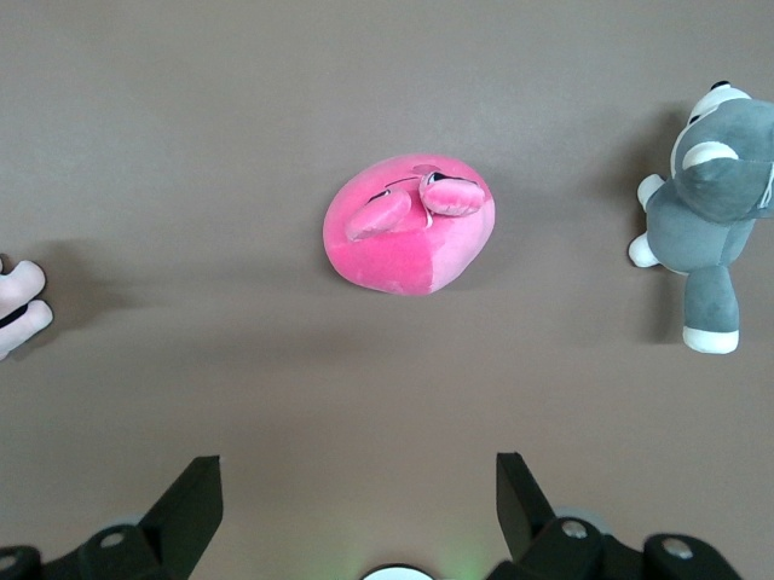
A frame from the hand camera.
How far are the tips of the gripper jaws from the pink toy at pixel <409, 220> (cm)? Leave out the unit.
29.8

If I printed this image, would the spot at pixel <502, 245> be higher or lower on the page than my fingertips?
higher

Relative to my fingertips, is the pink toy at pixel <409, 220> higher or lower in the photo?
higher

